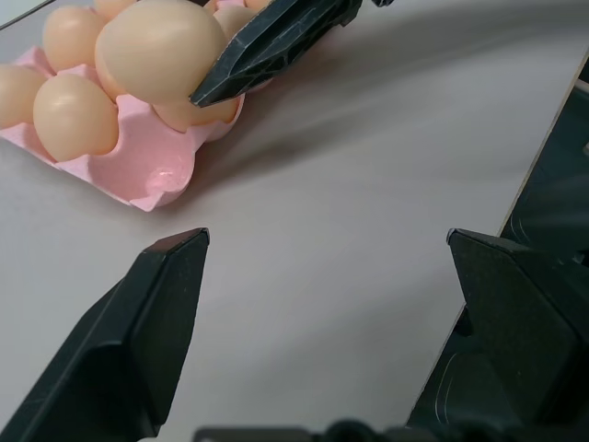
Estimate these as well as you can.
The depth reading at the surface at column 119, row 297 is 0.06 m.
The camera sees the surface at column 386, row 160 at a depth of 0.20 m.
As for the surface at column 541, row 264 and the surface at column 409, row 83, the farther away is the surface at column 409, row 83.
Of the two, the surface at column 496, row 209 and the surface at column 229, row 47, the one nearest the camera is the surface at column 229, row 47.
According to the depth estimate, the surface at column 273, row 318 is 0.15 m from the camera.
